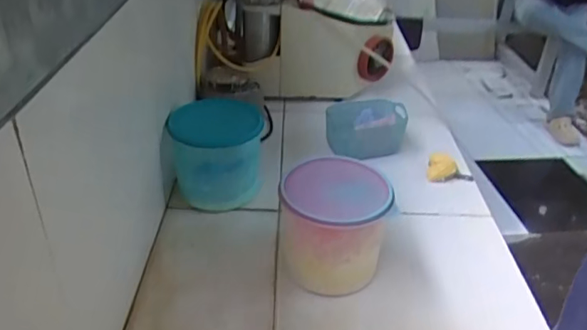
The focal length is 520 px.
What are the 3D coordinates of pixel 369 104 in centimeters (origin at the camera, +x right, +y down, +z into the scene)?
(16.2, -13.0, 110.7)

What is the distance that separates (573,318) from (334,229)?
392 mm

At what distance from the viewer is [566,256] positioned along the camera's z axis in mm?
2005

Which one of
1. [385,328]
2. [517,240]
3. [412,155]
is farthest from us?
[517,240]

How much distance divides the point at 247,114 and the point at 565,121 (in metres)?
1.98

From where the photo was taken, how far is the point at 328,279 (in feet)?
2.51

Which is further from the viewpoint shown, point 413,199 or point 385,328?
point 413,199

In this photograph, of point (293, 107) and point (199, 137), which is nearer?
point (199, 137)

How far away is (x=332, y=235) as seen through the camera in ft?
2.40

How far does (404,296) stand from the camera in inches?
30.61

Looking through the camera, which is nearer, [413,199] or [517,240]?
[413,199]

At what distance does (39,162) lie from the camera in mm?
1038

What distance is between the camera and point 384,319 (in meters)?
0.74

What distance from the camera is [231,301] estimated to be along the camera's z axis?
2.532 ft

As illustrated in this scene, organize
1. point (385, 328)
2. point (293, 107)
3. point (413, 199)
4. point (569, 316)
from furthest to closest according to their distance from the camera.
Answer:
point (293, 107)
point (413, 199)
point (385, 328)
point (569, 316)

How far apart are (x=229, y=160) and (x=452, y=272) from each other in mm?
415

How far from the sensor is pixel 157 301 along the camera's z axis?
0.75 metres

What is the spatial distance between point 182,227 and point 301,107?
1.689ft

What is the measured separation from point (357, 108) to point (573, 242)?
140.7 centimetres

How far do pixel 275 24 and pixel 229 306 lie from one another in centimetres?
78.7

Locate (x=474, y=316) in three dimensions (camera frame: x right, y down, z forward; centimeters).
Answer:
(26.3, 22.1, 75.6)

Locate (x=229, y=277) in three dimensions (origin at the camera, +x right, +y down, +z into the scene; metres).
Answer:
(-0.101, 0.176, 0.811)

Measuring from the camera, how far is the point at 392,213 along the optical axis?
0.72 m
